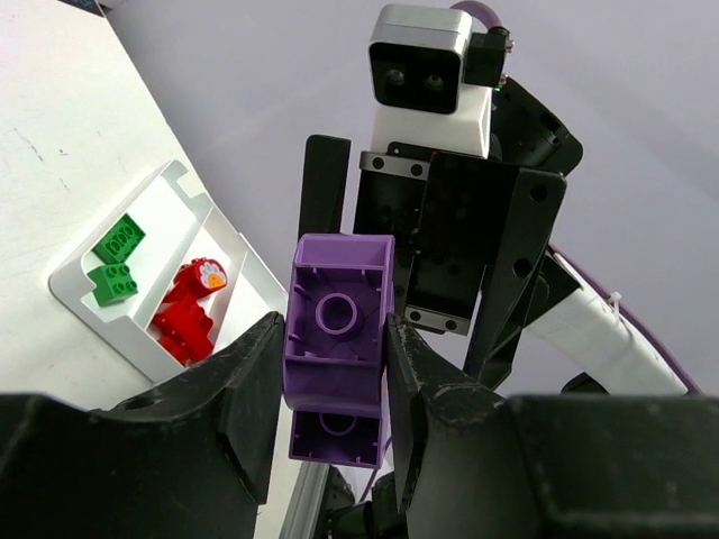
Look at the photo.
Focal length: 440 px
please estimate depth for the spot at pixel (x=433, y=320)
Reply in plain English. That's 24.2 cm.
please estimate depth for the spot at pixel (x=127, y=119)
Reply in plain English. That's 56.4 cm.
please estimate depth for the spot at pixel (x=238, y=237)
Reply in plain English. That's 62.6 cm.
